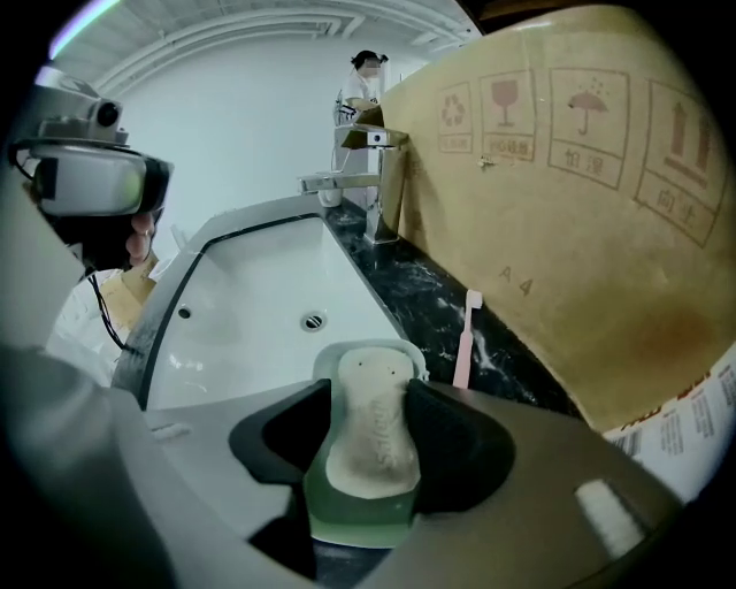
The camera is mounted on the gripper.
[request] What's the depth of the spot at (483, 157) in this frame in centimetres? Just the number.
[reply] 11.4
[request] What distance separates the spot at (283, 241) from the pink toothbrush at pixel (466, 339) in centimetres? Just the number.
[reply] 45.3
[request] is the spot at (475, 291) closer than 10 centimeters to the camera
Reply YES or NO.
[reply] NO
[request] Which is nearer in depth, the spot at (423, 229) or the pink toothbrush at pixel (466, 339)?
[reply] pink toothbrush at pixel (466, 339)
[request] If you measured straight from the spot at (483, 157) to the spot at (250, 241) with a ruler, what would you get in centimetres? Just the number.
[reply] 48.3
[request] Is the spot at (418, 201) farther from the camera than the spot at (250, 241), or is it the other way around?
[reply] spot at (250, 241)
